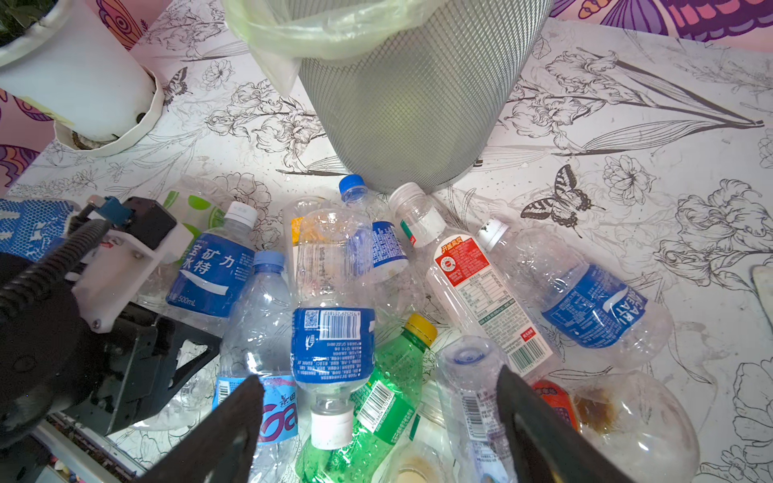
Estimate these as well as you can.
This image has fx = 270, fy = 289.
(1) With a depth crop keeping only points closer than some threshold, which of the white cap at (240,212) or the blue-labelled bottle at (334,319) could be kept while the other is removed?
Options: the blue-labelled bottle | the white cap
Solution: the blue-labelled bottle
(2) Pulled directly away from the camera, would the white cap at (240,212) lead the way ahead of the green bottle at (387,399)?
Options: no | yes
Solution: yes
(3) After mirroring the image left-to-right, which would appear higher, the green bottle at (387,399) or the white cap at (240,212)?
Options: the green bottle | the white cap
Solution: the white cap
